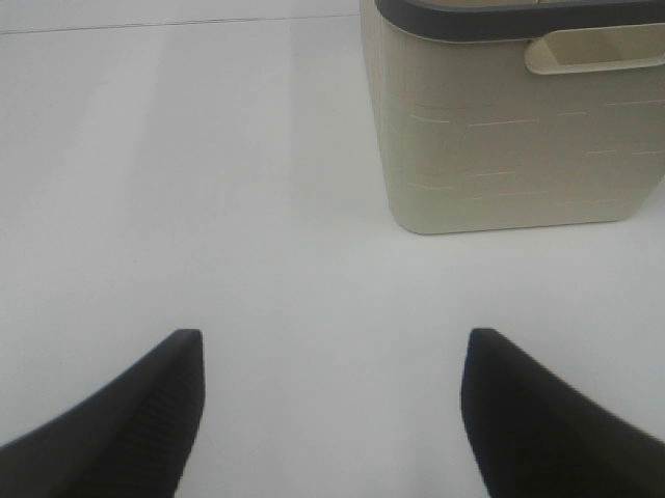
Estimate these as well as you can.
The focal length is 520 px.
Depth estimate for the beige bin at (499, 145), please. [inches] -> 14.4
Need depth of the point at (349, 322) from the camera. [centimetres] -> 40.6
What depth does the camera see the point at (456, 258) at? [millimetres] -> 443
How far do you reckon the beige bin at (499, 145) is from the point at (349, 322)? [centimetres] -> 17.2
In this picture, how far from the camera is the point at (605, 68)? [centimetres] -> 31.5
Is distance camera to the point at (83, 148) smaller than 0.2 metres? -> Nope
